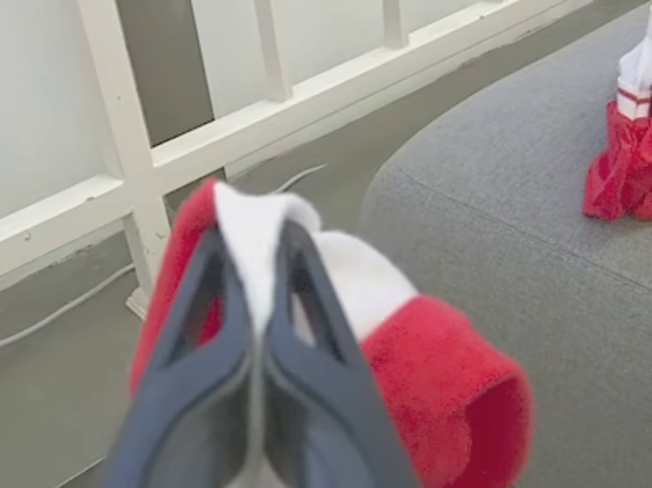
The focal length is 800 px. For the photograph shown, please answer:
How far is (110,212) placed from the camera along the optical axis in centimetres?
79.8

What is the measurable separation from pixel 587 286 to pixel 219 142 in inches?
18.05

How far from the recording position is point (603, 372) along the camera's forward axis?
0.52 m

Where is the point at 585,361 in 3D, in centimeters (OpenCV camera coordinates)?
(16.3, 7.3, 53.0)

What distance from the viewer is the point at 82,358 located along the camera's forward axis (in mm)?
857

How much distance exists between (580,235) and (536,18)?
31.19 inches

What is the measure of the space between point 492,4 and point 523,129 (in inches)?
21.11

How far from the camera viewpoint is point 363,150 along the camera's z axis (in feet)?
3.83

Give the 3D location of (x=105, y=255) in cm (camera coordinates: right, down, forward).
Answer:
(-28.4, 1.4, 100.9)

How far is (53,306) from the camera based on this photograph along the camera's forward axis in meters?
0.93

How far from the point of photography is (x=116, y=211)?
0.80 meters

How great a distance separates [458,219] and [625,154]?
0.13 m

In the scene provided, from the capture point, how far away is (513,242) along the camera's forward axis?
564 mm

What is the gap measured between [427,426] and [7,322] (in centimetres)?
89.4

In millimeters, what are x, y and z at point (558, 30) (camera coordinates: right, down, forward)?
(359, -335, 1269)

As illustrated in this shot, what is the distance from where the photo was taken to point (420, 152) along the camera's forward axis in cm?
65.1

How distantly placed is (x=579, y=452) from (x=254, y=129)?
0.49m

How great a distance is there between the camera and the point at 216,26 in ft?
3.44
